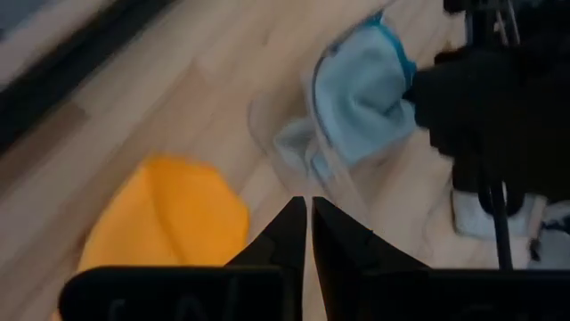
**Let me know the depth of point (129, 88). Report lengths in millimetres. Reply in plain English.**
Looking through the camera, point (129, 88) is about 194 millimetres away.

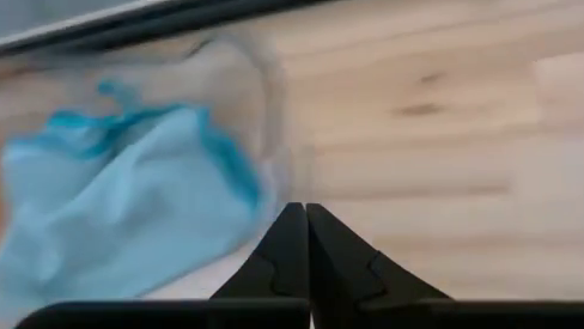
**Let me know the depth of point (479, 89). Report lengths in millimetres. Reply in plain English.**
Looking through the camera, point (479, 89) is about 228 millimetres away.

